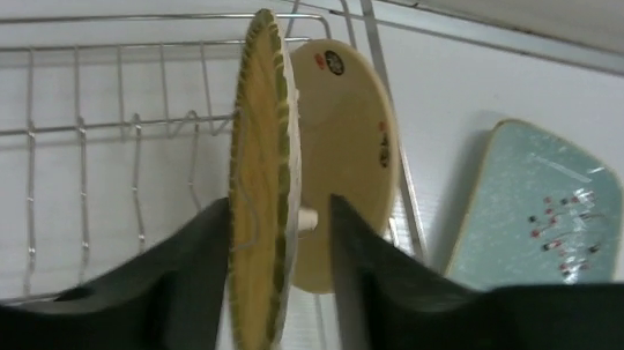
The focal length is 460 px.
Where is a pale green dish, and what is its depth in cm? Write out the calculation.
Position in the image: (543, 217)
Edge pixels: (471, 196), (618, 244)
Size in pixels = sqrt((618 - 471)^2 + (244 - 196)^2) = 155 px
True size ≈ 13.3 cm
Distance from the camera = focal length * true size / size in pixels = 460 * 13.3 / 155 = 39.5 cm
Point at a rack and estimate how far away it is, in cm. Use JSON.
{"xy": [7, 38], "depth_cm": 34.3}
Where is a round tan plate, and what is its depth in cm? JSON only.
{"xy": [346, 113], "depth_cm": 26.0}
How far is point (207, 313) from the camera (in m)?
0.106
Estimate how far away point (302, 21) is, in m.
0.403
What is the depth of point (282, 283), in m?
0.136
